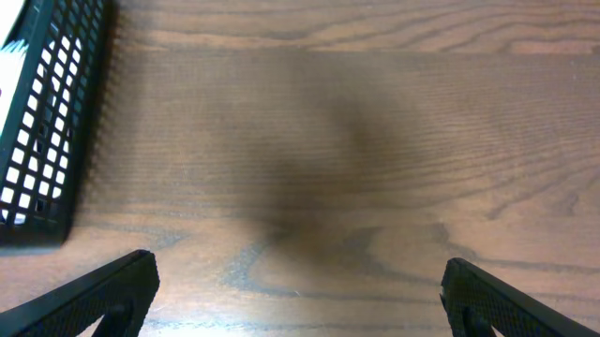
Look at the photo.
How far do I shift left or right to line up with the black basket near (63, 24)? [cm] Positive means right.
-17.7
wrist view, fingers at the black basket, up or down?
up
find the forward offset of the black basket from the fingertips along the gripper's axis
[cm]
17.7
